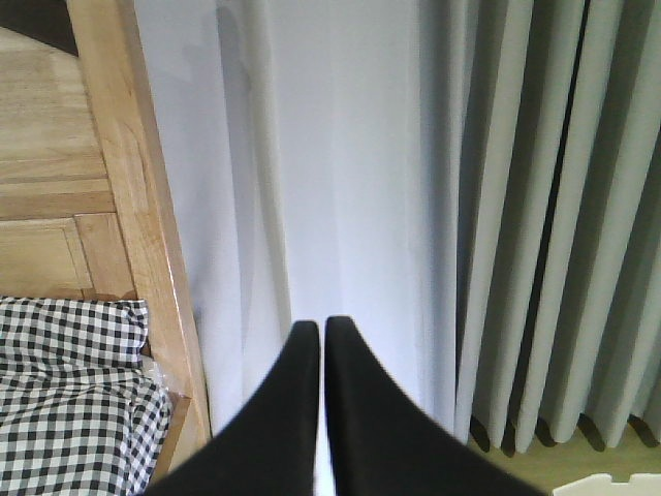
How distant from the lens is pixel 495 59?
835mm

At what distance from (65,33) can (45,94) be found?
0.09 metres

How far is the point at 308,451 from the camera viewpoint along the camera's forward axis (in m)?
0.07

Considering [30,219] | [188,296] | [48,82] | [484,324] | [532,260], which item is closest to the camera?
[48,82]

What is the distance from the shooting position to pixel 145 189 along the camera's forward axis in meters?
0.72

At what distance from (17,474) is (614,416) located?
1.18 m

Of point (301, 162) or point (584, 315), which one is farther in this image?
point (584, 315)

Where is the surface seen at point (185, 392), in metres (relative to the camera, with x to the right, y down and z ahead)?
(-0.228, 0.279, 0.869)

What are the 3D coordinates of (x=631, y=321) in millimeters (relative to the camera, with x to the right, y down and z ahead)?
(647, 198, 1077)

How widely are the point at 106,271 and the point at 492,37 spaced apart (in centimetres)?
71.3

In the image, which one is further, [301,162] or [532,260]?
[532,260]

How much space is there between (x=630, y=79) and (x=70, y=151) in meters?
0.89

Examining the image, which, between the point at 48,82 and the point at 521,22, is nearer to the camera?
the point at 48,82

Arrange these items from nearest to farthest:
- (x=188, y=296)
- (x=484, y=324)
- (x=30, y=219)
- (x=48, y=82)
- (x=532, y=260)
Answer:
1. (x=48, y=82)
2. (x=30, y=219)
3. (x=188, y=296)
4. (x=532, y=260)
5. (x=484, y=324)

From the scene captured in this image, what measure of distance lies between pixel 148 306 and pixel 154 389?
12.5 cm

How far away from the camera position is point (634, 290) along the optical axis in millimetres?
1057

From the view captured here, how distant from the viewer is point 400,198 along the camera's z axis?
0.83 m

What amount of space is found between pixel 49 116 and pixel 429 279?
0.69m

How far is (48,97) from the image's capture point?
2.225ft

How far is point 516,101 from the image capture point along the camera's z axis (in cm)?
87.2

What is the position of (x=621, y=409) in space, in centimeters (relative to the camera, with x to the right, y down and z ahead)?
(67.2, 40.9, 115.5)

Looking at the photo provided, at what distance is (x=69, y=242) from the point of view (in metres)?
0.77

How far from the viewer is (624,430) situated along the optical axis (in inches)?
50.17
